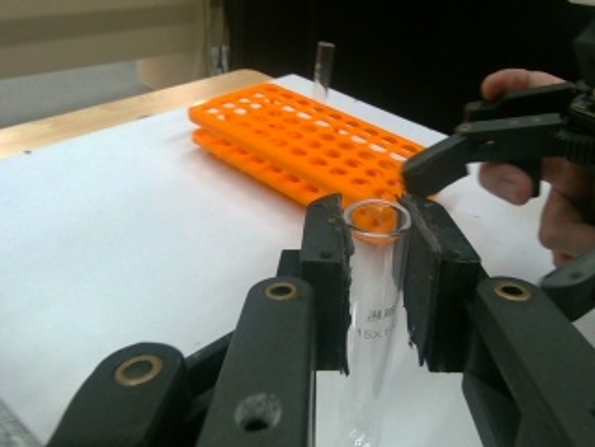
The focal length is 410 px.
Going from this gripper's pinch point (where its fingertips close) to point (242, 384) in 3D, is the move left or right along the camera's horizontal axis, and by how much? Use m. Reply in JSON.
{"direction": "left", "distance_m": 0.026}

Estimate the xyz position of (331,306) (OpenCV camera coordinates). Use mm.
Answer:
(7, 16, 80)

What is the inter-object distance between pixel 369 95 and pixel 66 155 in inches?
40.74

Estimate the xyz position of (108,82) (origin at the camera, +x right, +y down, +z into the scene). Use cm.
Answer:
(-97.7, -73.2, 218.1)

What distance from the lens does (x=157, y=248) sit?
0.319m

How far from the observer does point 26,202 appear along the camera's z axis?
1.143ft

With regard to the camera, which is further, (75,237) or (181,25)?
(181,25)

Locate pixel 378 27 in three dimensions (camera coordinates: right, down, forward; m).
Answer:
(0.237, -0.573, 1.158)

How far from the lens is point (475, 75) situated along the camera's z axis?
3.308 feet

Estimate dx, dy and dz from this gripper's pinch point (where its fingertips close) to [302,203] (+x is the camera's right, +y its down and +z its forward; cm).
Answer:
(-1.4, -2.6, 26.8)

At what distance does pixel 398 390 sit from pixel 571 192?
5.99 inches

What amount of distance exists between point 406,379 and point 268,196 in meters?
0.209

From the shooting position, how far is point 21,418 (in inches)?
8.40

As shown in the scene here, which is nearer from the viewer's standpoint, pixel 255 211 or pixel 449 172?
pixel 449 172

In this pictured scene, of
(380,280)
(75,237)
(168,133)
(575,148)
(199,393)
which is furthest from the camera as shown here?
(168,133)

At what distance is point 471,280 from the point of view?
7.5 cm

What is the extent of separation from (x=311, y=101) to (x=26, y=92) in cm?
207.8

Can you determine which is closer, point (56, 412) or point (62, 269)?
point (56, 412)

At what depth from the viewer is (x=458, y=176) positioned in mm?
215

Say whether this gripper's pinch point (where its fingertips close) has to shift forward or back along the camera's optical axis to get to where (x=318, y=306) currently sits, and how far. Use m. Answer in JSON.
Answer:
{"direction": "back", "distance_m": 0.032}

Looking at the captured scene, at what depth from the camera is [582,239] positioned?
201mm

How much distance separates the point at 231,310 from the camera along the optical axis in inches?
10.92

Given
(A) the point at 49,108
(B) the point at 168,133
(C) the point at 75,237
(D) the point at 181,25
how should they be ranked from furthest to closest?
(A) the point at 49,108 → (D) the point at 181,25 → (B) the point at 168,133 → (C) the point at 75,237

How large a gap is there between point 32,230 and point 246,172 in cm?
17.6

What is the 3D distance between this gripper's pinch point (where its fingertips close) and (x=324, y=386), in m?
0.152

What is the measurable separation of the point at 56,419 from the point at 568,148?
0.946 feet

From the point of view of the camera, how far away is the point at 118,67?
2312 mm
